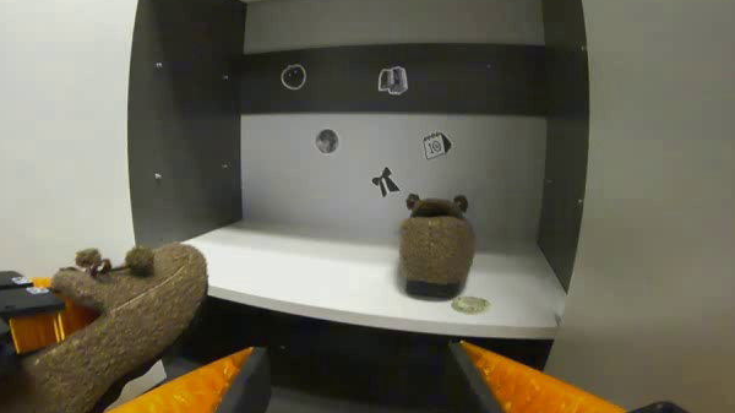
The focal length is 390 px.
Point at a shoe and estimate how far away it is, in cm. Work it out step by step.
Pixel: (436, 248)
Endpoints: (398, 247), (474, 247)
Span in pixels = 474 - 398 = 76 px
Actual span ≈ 7.5 cm
Depth = focal length · actual span / span in pixels = 390 · 7.5 / 76 = 38.5 cm
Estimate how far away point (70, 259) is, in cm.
32.4
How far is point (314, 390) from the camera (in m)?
0.43
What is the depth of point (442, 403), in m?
0.40
